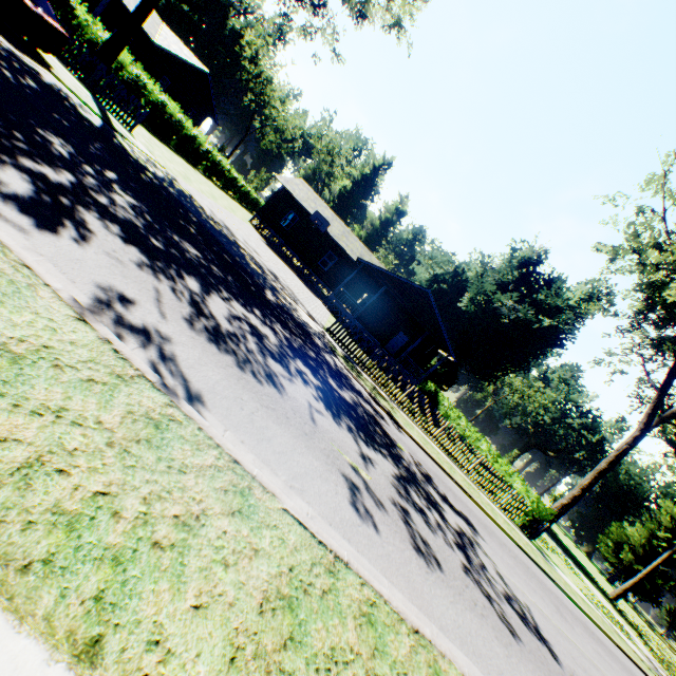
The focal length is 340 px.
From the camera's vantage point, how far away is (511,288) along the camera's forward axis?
42.3m

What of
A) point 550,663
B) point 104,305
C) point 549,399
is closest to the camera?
point 104,305

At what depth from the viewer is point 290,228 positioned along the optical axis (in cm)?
3080

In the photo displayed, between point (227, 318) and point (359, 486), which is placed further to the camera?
point (227, 318)

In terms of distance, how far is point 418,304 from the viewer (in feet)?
87.5

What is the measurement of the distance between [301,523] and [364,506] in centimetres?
204

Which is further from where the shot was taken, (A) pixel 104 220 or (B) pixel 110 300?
(A) pixel 104 220

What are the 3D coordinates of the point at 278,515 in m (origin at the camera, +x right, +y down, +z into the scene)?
(-0.58, 1.72, 3.26)

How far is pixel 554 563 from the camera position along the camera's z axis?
18250mm

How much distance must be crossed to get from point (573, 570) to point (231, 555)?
30760mm

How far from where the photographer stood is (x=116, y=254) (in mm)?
5023

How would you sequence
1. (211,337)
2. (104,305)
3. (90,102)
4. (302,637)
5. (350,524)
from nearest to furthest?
(302,637), (104,305), (350,524), (211,337), (90,102)

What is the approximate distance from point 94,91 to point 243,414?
1779cm

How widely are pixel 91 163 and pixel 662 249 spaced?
25.7m

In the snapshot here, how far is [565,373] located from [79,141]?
9209 cm

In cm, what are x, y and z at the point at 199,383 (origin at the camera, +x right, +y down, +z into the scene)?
(-170, 56, 415)

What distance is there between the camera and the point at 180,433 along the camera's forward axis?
306cm

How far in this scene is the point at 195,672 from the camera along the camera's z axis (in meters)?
1.79

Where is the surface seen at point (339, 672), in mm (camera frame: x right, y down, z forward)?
(12, 2461, 2488)

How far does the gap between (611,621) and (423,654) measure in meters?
24.0

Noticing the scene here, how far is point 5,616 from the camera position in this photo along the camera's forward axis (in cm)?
142

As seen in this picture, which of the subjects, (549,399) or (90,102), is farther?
(549,399)

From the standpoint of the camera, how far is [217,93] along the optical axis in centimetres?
7462
